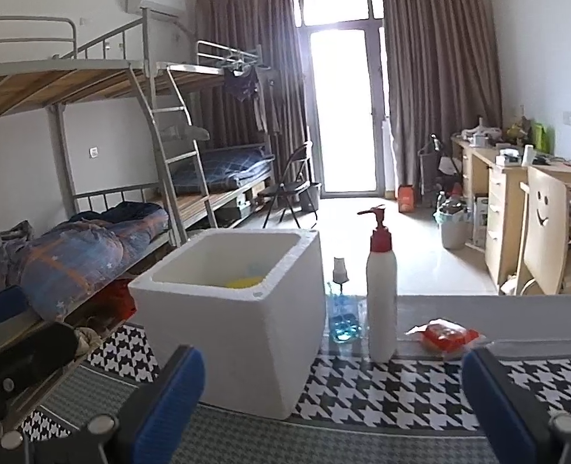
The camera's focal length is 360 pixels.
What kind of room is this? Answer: It looks like a dormitory-style room with bunk beds, desks and a bright glass door at the back.
Could you work out the distance between the foam box at 238,316 and the checked tablecloth at 390,386? Answer: 0.19 m.
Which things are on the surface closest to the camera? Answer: A white foam box, a small clear bottle with blue liquid, a white pump bottle with a red top, and a red packet are there.
Which of the checked tablecloth at 390,386 or the foam box at 238,316 is the shorter distance from the camera? Answer: The foam box.
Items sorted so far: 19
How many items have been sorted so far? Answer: 19 items
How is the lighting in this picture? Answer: Bright daylight from the back, with the door overexposed
